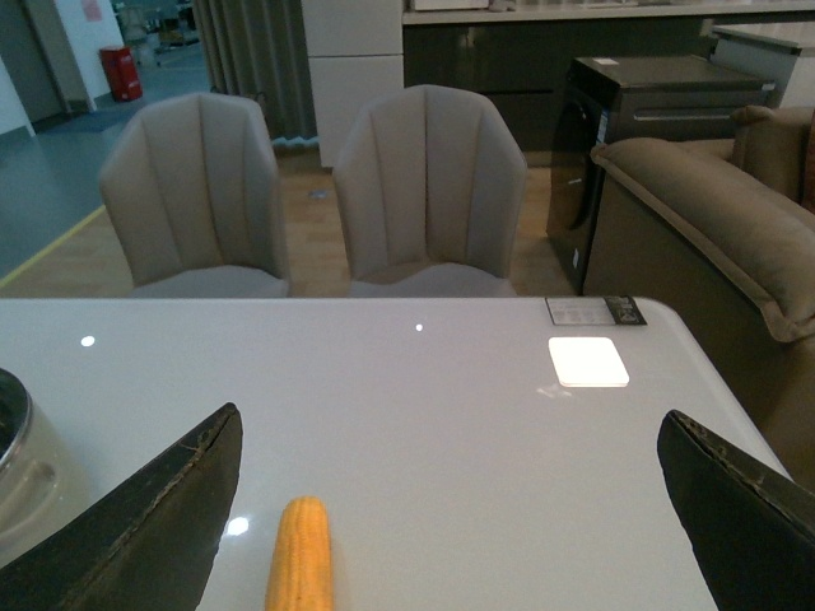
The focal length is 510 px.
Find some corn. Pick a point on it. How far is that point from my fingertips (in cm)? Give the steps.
Where the fingertips would meet: pixel (447, 425), depth ≈ 10.0 cm
Corn: pixel (302, 554), depth ≈ 39.0 cm
Ahead = object depth - fingertip depth = 39.0 - 10.0 = 29.0 cm
Right of the fingertips ≈ -8.9 cm
Down from the fingertips ≈ 16.5 cm
Distance = √(ahead² + right² + down²) = √(29.0² + (-8.9)² + 16.5²) = 34.5 cm
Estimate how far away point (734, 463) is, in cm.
8.1
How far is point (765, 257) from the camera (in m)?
1.006
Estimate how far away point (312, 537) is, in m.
0.405
